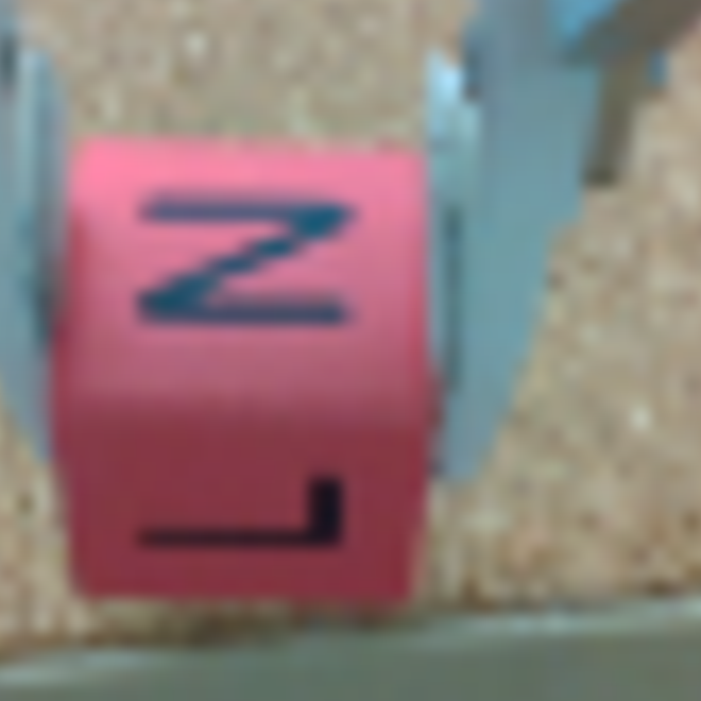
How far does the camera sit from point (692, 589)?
9.2 in
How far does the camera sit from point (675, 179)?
11.0 in
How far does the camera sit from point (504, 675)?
9.5 in
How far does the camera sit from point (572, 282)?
10.4 in
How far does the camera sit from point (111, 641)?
9.1 in
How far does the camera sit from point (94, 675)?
9.2 in
